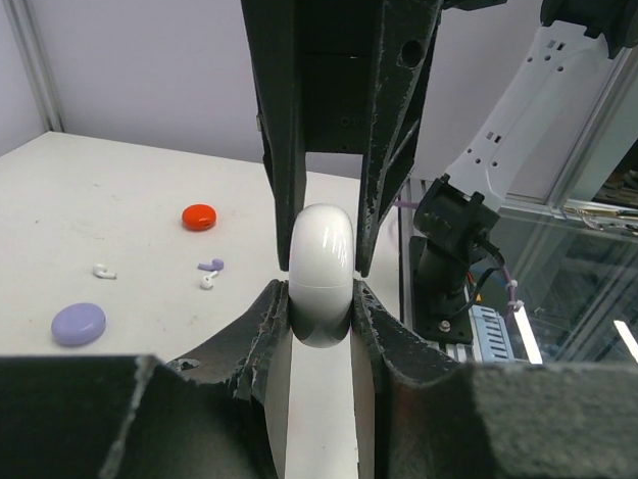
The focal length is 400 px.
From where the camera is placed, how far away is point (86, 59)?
749 millimetres

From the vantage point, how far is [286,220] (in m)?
0.147

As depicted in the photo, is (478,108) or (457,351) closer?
(457,351)

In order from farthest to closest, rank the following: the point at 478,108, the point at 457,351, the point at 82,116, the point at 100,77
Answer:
the point at 82,116 > the point at 100,77 > the point at 478,108 > the point at 457,351

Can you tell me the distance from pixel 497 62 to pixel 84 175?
720 millimetres

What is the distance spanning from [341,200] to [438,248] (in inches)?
9.76

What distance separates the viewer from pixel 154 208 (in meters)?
0.620

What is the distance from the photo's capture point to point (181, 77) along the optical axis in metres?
0.742

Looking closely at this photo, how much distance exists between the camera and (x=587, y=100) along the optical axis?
2.181 feet

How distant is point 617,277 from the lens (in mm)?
610

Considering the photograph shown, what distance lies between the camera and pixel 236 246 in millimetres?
566

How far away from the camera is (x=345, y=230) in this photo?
0.125 metres

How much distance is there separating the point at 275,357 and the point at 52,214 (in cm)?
62.3

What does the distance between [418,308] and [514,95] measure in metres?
0.264

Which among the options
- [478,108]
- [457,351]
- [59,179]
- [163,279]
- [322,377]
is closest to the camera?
[322,377]

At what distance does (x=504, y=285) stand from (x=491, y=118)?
0.249 m

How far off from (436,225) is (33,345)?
1.468 feet

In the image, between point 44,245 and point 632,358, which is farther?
point 44,245

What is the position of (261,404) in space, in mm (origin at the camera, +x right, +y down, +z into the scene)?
(-11, 31, 74)

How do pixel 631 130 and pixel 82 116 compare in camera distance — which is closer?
pixel 631 130

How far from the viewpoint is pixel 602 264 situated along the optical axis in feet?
2.099

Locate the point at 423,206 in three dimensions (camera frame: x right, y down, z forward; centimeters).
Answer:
(12.3, -3.9, 47.3)

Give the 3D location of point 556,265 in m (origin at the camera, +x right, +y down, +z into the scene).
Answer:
(0.377, 0.040, 0.626)
